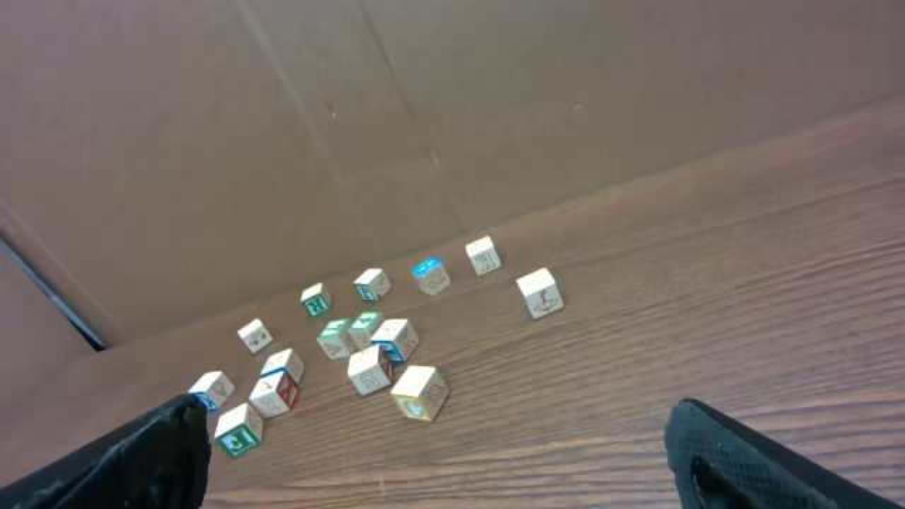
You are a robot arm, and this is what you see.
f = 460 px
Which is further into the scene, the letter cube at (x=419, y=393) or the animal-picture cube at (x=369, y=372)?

the animal-picture cube

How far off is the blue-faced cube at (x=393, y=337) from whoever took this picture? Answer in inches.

17.2 in

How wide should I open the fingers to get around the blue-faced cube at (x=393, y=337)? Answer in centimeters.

4.1 cm

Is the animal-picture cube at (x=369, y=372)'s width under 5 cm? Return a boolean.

true

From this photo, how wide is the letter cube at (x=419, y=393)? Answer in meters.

0.039 m

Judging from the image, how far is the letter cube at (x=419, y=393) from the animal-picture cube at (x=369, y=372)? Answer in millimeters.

78 mm

